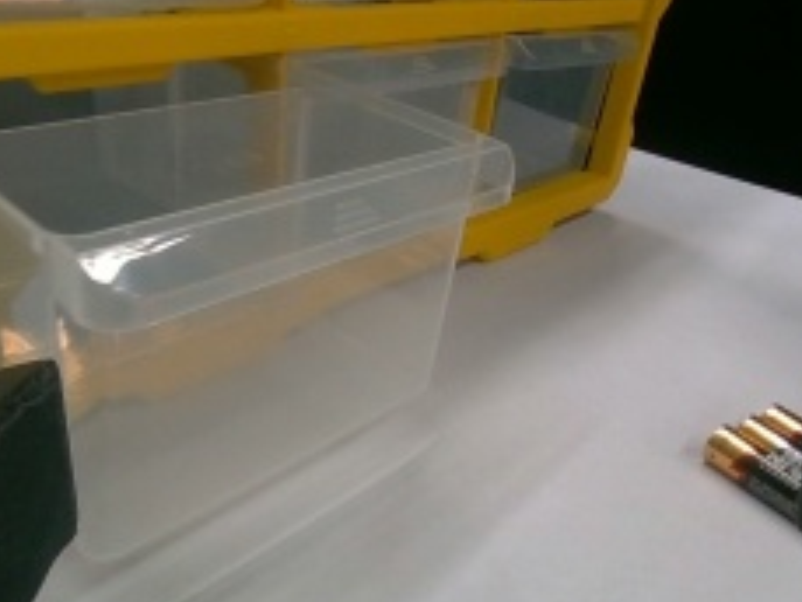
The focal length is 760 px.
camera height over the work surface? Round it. ~6 inches
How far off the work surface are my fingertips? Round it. ~4 inches
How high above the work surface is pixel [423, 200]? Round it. ~4 inches
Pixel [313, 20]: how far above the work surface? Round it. ~5 inches
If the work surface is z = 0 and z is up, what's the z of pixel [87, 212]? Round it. ~3 inches
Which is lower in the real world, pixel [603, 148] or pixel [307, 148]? Pixel [603, 148]
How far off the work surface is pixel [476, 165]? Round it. ~4 inches
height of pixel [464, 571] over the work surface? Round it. ~0 inches
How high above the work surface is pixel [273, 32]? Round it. ~4 inches
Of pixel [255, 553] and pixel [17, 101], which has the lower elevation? Pixel [255, 553]
